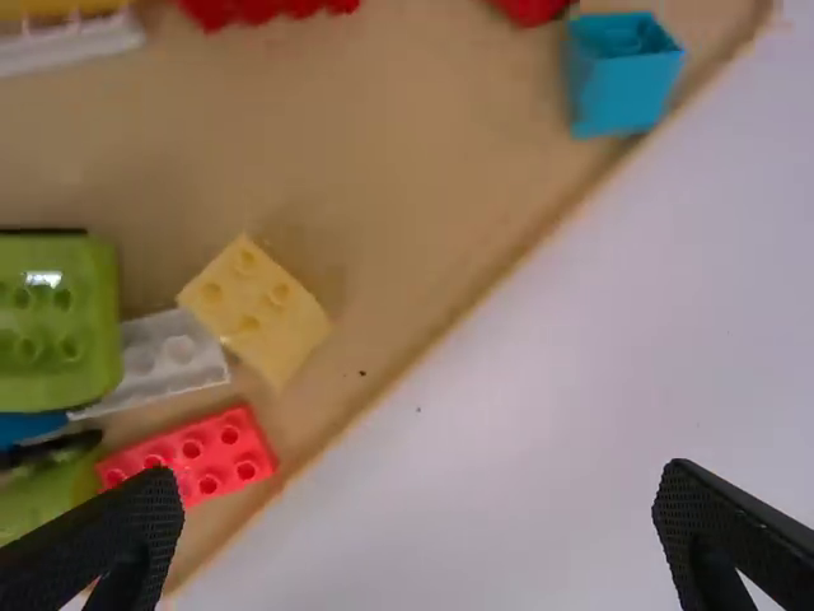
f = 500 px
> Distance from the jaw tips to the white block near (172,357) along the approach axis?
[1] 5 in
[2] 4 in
[2]
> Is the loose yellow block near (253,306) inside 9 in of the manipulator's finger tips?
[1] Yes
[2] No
[1]
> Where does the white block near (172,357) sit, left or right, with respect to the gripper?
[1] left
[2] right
[1]
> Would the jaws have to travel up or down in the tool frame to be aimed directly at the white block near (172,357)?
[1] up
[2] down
[2]
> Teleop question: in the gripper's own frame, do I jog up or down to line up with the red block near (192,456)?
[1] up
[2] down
[2]
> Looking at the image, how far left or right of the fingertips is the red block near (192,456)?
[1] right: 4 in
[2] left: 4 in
[2]
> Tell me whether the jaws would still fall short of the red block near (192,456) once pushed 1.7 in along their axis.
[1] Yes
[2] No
[1]
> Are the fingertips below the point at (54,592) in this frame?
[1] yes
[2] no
[2]
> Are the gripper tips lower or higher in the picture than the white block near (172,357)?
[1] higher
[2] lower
[2]
